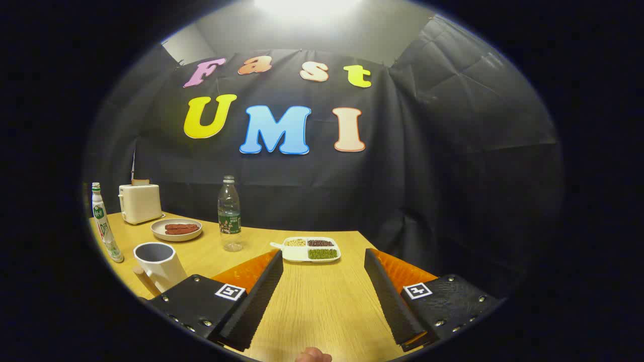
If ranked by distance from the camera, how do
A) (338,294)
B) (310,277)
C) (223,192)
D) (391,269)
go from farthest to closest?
(223,192) > (310,277) > (338,294) > (391,269)

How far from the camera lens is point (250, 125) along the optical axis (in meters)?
0.726

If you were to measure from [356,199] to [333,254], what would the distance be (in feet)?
1.713

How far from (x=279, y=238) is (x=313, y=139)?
0.574 metres

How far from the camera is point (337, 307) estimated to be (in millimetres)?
191

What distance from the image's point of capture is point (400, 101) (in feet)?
2.784

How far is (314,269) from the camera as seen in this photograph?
12.49 inches

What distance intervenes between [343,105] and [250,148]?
586 mm

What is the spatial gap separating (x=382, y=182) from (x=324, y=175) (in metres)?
0.325

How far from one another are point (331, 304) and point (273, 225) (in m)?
0.628

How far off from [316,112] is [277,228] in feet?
2.393

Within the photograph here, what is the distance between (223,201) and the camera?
37.3 centimetres

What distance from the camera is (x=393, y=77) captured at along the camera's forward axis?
0.844m

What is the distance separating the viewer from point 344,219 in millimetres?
858

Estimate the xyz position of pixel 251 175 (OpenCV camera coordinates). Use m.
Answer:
(-0.363, -0.064, 0.737)

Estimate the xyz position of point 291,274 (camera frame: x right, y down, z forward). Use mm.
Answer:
(-73, 202, 286)

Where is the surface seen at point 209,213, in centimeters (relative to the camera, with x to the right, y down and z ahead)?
(-58.6, 14.9, 66.2)

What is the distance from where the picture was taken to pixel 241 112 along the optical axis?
70.4 centimetres

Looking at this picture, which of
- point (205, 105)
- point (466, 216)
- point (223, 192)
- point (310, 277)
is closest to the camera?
point (310, 277)

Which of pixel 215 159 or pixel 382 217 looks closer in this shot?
pixel 215 159

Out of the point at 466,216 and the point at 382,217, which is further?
the point at 382,217

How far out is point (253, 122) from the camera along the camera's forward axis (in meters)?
0.730

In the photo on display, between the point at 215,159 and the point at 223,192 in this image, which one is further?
the point at 215,159
